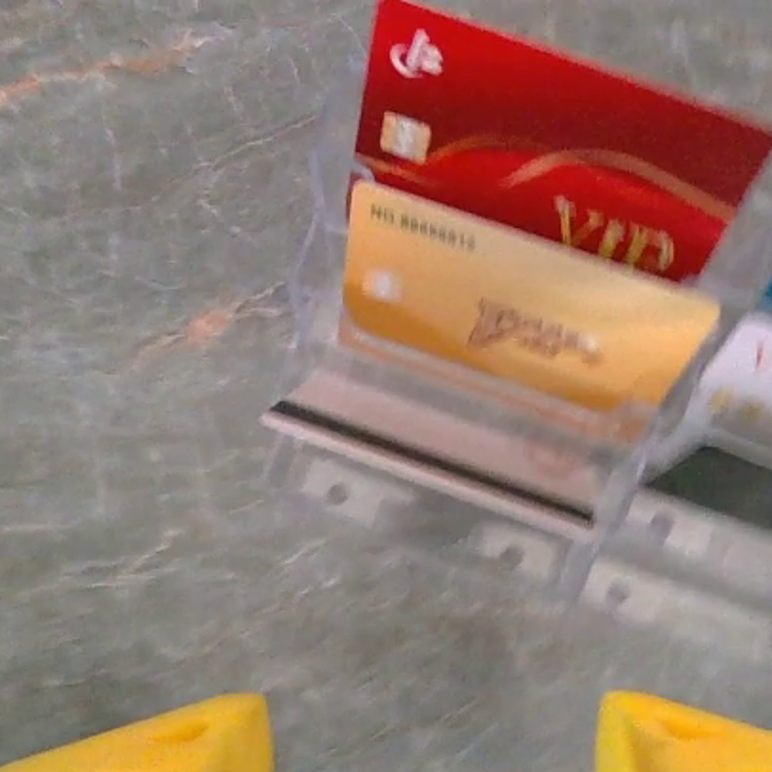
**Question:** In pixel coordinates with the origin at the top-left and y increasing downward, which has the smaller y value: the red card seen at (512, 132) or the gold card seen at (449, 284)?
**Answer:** The red card

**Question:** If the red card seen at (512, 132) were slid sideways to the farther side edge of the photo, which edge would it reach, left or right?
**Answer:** Left

